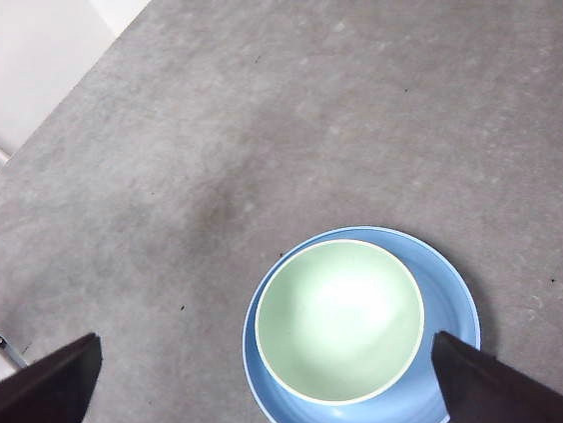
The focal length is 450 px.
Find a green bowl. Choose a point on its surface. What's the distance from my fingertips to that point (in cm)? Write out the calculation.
Where the fingertips would meet: at (270, 346), depth ≈ 12.3 cm
Green bowl: at (339, 325), depth ≈ 40.7 cm
Ahead = object depth − fingertip depth = 40.7 − 12.3 = 28.4 cm
Right of the fingertips ≈ 6.5 cm
Down from the fingertips ≈ 4.9 cm
Straight-line distance = √(ahead² + right² + down²) = √(28.4² + 6.5² + 4.9²) = 29.5 cm
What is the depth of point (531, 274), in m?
0.37
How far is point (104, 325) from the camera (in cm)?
51.2
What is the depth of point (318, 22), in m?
0.64
